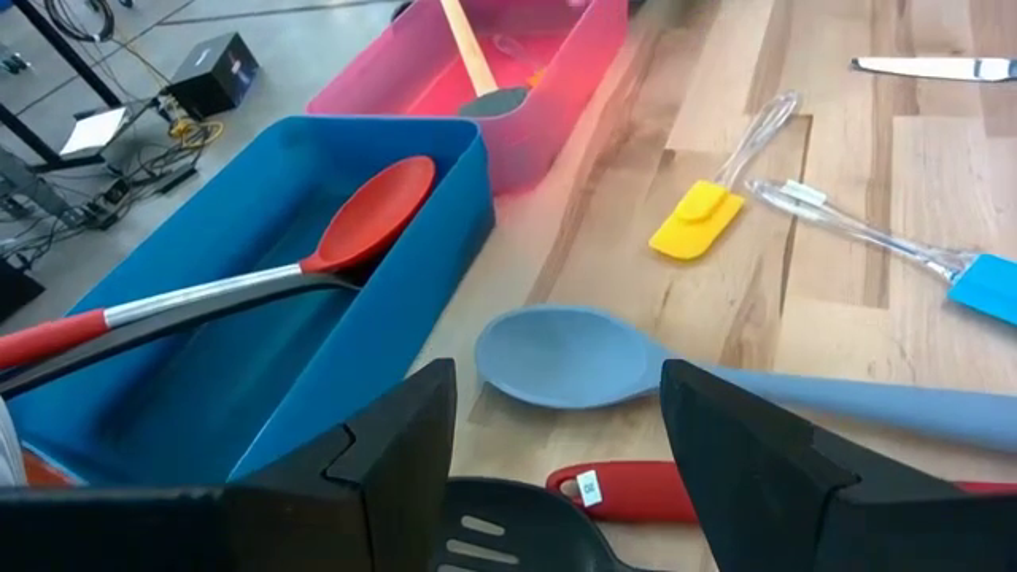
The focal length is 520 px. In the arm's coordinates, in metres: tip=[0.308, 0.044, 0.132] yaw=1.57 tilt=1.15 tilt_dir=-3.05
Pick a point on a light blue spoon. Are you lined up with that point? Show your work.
Light blue spoon: at (566, 358)
Spot straight below the gripper: (604, 560)
Error right in the picture ≈ -0.007 m
Error up in the picture ≈ 0.091 m
Picture right, in the arm's axes = (cos(yaw), sin(yaw)) = (cos(1.57), sin(1.57)) = (0.001, 1.000)
Picture up, in the arm's axes = (-sin(yaw), cos(yaw)) = (-1.000, 0.001)
Move = error right · picture right + error up · picture up = -0.007 · (0.001, 1.000) + 0.091 · (-1.000, 0.001) = (-0.091, -0.007) m
New position = tip + move = (0.308, 0.044) + (-0.091, -0.007) = (0.217, 0.037) m
Length of the move = √((-0.091)² + (-0.007)²) = 0.091 m
Lined up (within 0.02 m)? 0.091 ≥ 0.02, so no
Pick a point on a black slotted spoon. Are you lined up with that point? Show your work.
Black slotted spoon: at (542, 539)
Spot straight below the gripper: (604, 560)
Error right in the picture ≈ -0.024 m
Error up in the picture ≈ 0.010 m
Picture right, in the arm's axes = (cos(yaw), sin(yaw)) = (cos(1.57), sin(1.57)) = (0.001, 1.000)
Picture up, in the arm's axes = (-sin(yaw), cos(yaw)) = (-1.000, 0.001)
Move = error right · picture right + error up · picture up = -0.024 · (0.001, 1.000) + 0.010 · (-1.000, 0.001) = (-0.010, -0.024) m
New position = tip + move = (0.308, 0.044) + (-0.010, -0.024) = (0.298, 0.020) m
Length of the move = √((-0.010)² + (-0.024)²) = 0.026 m
Lined up (within 0.02 m)? 0.026 ≥ 0.02, so no
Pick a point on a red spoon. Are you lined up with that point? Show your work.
Red spoon: at (378, 208)
Spot straight below the gripper: (604, 560)
Error right in the picture ≈ -0.119 m
Error up in the picture ≈ 0.212 m
Picture right, in the arm's axes = (cos(yaw), sin(yaw)) = (cos(1.57), sin(1.57)) = (0.001, 1.000)
Picture up, in the arm's axes = (-sin(yaw), cos(yaw)) = (-1.000, 0.001)
Move = error right · picture right + error up · picture up = -0.119 · (0.001, 1.000) + 0.212 · (-1.000, 0.001) = (-0.212, -0.119) m
New position = tip + move = (0.308, 0.044) + (-0.212, -0.119) = (0.096, -0.075) m
Length of the move = √((-0.212)² + (-0.119)²) = 0.243 m
Lined up (within 0.02 m)? 0.243 ≥ 0.02, so no
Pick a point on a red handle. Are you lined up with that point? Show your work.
Red handle: at (54, 336)
Spot straight below the gripper: (604, 560)
Error right in the picture ≈ -0.271 m
Error up in the picture ≈ 0.109 m
Picture right, in the arm's axes = (cos(yaw), sin(yaw)) = (cos(1.57), sin(1.57)) = (0.001, 1.000)
Picture up, in the arm's axes = (-sin(yaw), cos(yaw)) = (-1.000, 0.001)
Move = error right · picture right + error up · picture up = -0.271 · (0.001, 1.000) + 0.109 · (-1.000, 0.001) = (-0.109, -0.271) m
New position = tip + move = (0.308, 0.044) + (-0.109, -0.271) = (0.199, -0.227) m
Length of the move = √((-0.109)² + (-0.271)²) = 0.292 m
Lined up (within 0.02 m)? 0.292 ≥ 0.02, so no
